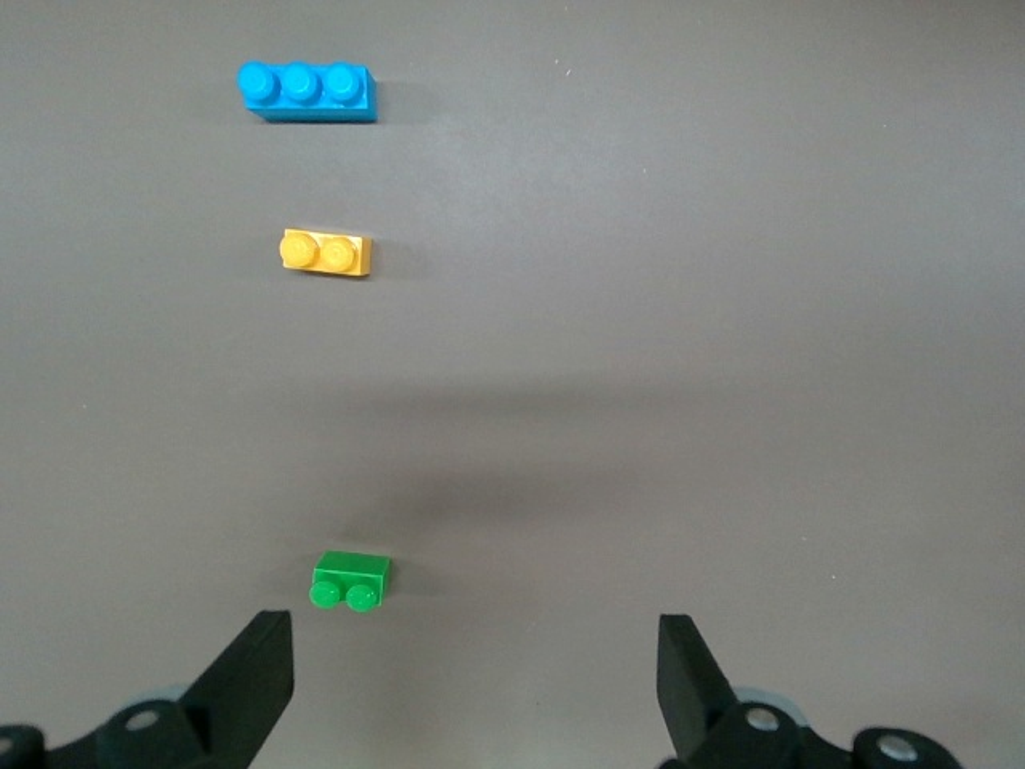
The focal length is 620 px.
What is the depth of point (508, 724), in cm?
63.3
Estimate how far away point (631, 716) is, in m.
0.635
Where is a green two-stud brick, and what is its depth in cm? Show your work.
Pixel: (353, 580)
Edges: (312, 577), (387, 586)
Apparent span = √((387 − 312)² + (586 − 577)²) = 76 px
Actual span ≈ 6.7 cm
Depth = focal length × actual span ÷ apparent span = 620 × 6.7 ÷ 76 = 54.7 cm
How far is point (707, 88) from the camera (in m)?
0.516
